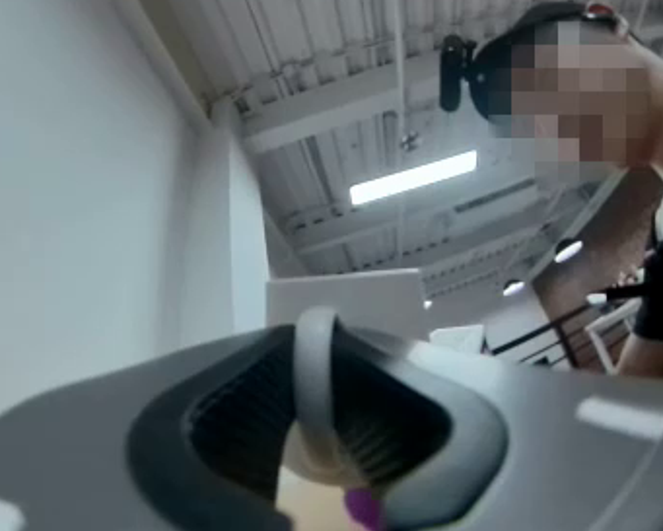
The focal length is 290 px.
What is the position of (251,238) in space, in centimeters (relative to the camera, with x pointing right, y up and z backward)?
(-44.1, 14.2, -159.5)

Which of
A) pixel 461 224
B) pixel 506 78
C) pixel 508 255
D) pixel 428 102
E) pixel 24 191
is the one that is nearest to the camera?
pixel 506 78

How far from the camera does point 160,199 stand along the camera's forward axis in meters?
1.156

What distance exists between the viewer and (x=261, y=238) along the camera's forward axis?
1.785 metres

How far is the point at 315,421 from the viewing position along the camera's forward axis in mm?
107

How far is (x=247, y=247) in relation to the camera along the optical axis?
1.502 m

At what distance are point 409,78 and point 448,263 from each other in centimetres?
344.8

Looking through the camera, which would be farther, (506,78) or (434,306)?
(434,306)

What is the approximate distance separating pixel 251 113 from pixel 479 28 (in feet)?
6.458

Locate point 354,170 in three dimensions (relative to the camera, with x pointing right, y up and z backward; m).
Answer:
(0.256, 0.967, -2.909)

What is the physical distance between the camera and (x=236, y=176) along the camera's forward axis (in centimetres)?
157.0

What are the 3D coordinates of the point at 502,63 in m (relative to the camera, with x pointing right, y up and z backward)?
(0.165, 0.173, -0.210)

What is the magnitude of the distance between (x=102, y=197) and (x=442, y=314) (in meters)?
5.262

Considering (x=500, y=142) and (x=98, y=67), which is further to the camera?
(x=500, y=142)

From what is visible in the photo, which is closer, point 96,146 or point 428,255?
point 96,146

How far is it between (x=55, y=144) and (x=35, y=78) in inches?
9.00

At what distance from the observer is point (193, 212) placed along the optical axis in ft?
4.521

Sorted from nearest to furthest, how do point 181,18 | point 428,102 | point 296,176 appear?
point 181,18, point 428,102, point 296,176

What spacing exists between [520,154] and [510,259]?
2081 millimetres

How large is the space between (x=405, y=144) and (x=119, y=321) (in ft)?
6.566

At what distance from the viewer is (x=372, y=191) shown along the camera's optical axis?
2310mm

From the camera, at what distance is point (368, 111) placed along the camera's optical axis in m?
1.898

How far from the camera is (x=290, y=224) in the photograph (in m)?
3.511
